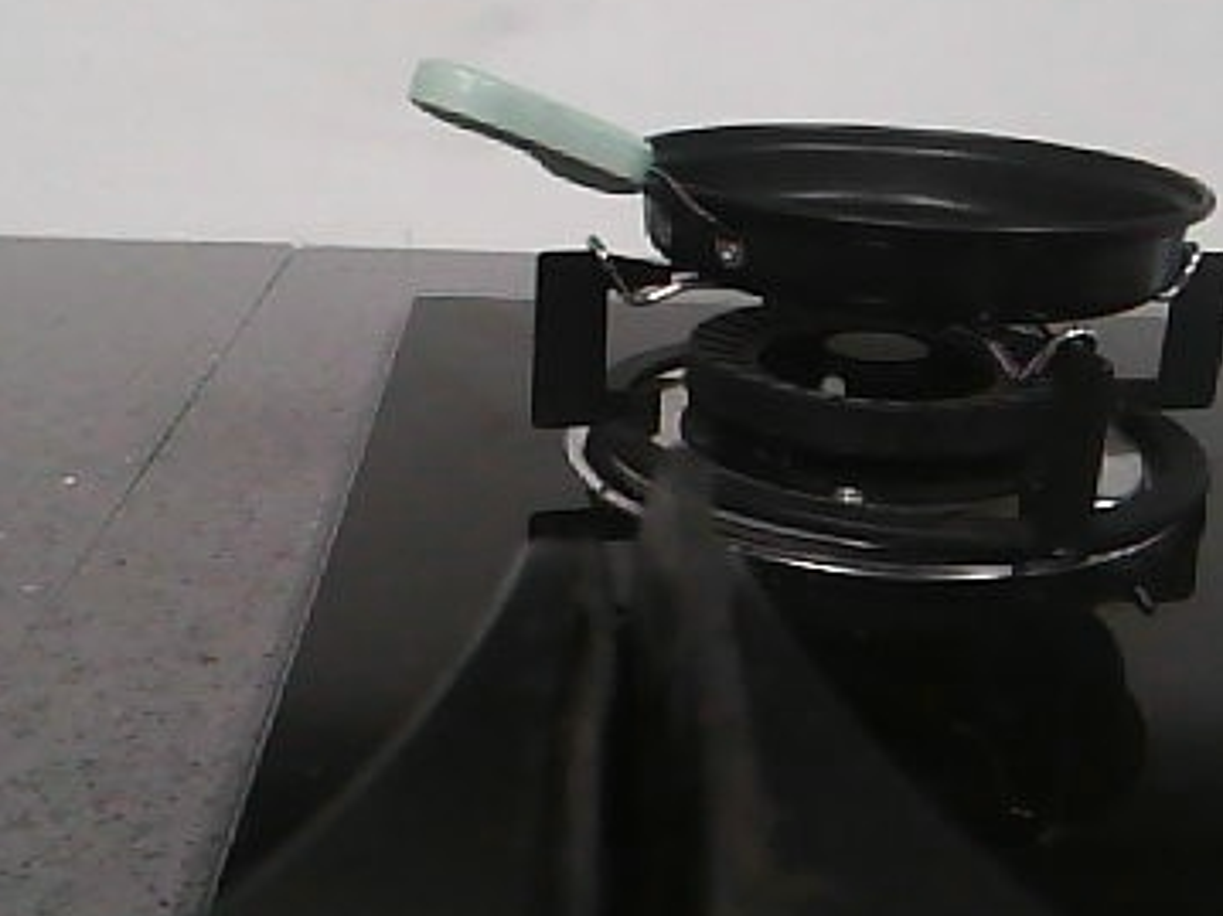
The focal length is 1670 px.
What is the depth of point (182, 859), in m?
0.294
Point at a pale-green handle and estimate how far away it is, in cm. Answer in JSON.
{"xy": [587, 151], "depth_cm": 39.9}
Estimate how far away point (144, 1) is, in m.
0.711
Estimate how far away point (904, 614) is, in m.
0.390
